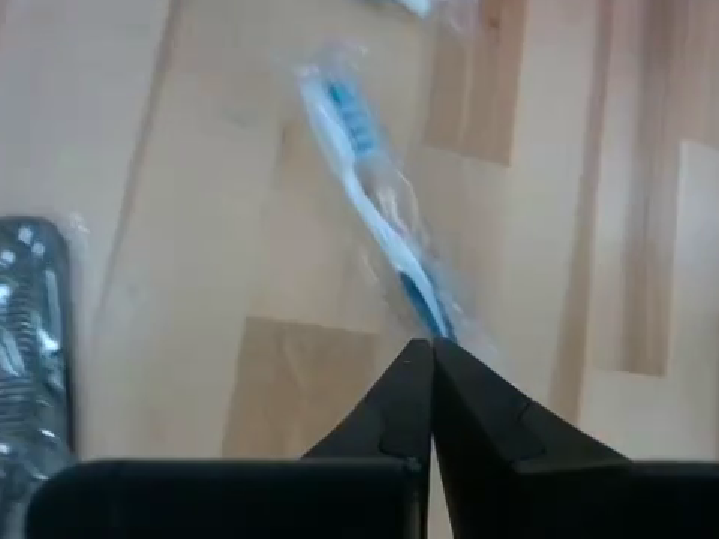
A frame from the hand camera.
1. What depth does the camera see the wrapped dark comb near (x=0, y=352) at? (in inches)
It's roughly 5.8 inches from the lens.
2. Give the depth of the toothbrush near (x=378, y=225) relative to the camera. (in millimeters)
Roughly 177 millimeters from the viewpoint.
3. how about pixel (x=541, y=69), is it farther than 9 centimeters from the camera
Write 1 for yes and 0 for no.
1
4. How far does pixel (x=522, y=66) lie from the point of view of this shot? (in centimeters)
Roughly 19.9 centimeters from the viewpoint.
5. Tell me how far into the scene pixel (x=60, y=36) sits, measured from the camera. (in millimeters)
The depth is 159 millimeters.
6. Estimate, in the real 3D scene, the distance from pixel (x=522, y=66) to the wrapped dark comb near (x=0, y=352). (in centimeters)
Somewhere around 21.0 centimeters.
